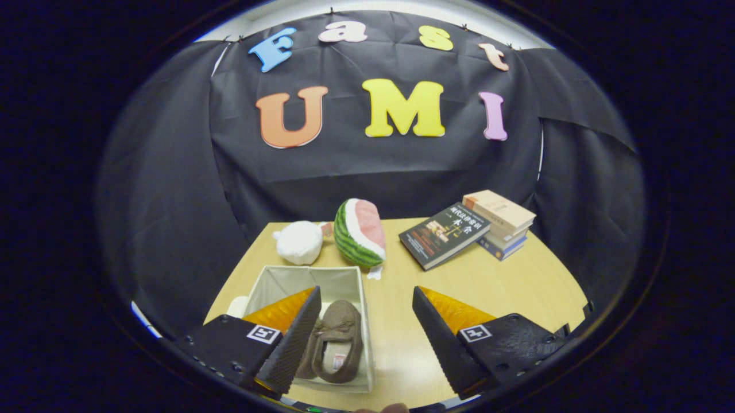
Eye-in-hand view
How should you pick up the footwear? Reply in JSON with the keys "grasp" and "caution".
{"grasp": "close the jaws gently on the sides or the rim of one shoe and lift it straight up", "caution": "avoid squashing the soft shoe or catching the walls of the bin"}

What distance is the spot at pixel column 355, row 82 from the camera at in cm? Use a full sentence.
The depth of the spot at pixel column 355, row 82 is 58.4 cm.

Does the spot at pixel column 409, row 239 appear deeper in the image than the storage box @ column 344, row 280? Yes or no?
yes

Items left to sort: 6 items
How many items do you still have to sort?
I still have 6 items to sort.

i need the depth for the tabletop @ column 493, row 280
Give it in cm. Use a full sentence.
The image puts the tabletop @ column 493, row 280 at a depth of 40.5 cm.

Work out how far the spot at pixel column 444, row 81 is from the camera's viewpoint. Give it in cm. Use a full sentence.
The camera is separated from the spot at pixel column 444, row 81 by 58.5 cm.

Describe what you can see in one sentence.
My two gripper jaws reach over a light wooden table holding a fabric bin with brown shoes, a watermelon-like plush, a white item and some books, in front of a black curtain with colorful letters on it.

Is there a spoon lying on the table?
No, I don't see a spoon on the table.

